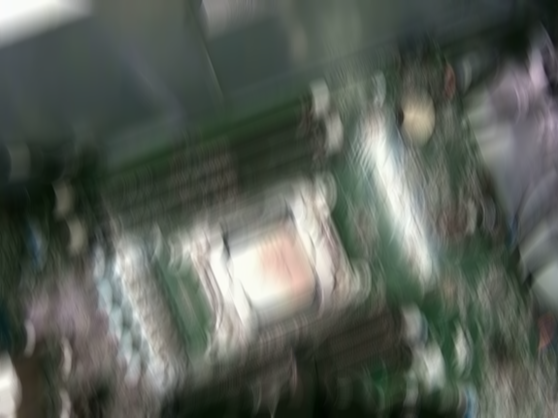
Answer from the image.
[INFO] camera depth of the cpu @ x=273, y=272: 21.7 centimeters
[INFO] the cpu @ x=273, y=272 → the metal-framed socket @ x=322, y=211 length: 4.5 centimeters
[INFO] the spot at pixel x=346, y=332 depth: 22.4 centimeters
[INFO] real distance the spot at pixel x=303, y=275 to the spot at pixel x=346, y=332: 4.4 centimeters
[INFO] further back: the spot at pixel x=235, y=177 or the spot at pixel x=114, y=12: The spot at pixel x=235, y=177
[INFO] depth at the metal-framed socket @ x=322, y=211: 22.3 centimeters
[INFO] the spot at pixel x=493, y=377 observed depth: 23.1 centimeters
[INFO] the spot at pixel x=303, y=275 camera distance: 21.8 centimeters
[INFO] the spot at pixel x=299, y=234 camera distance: 21.9 centimeters
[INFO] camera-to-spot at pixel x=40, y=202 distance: 22.1 centimeters
